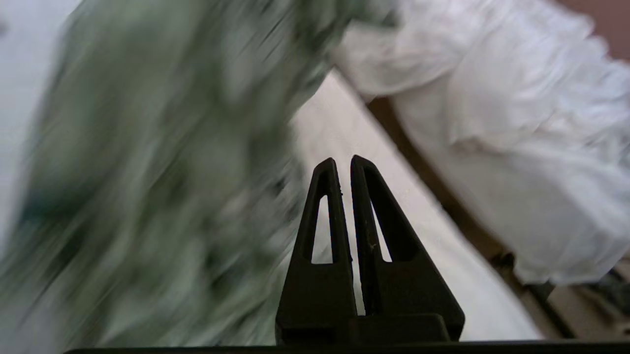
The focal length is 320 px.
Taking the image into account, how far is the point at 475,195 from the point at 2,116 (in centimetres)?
107.7

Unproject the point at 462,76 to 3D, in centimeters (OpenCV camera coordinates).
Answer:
(42.7, -30.5, 91.6)

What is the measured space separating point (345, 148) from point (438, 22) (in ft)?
2.383

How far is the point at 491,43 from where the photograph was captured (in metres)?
0.932

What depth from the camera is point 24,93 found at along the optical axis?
444mm

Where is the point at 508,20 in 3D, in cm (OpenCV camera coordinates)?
(60.3, -50.4, 98.4)

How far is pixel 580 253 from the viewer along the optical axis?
2.706 feet

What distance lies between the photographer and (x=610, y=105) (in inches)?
35.82

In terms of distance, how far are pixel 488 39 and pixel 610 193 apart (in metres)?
0.529

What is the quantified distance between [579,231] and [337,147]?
0.731m

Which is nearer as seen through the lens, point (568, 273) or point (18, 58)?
point (18, 58)

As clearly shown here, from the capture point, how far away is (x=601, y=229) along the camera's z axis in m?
0.770

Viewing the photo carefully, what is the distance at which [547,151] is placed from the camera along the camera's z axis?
0.826 m

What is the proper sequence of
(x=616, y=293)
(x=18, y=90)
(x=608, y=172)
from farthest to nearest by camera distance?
(x=616, y=293), (x=608, y=172), (x=18, y=90)

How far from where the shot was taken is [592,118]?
86.0 cm

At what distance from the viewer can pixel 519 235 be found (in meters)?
0.914

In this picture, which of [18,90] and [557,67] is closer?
[18,90]

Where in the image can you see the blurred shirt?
[147, 172]
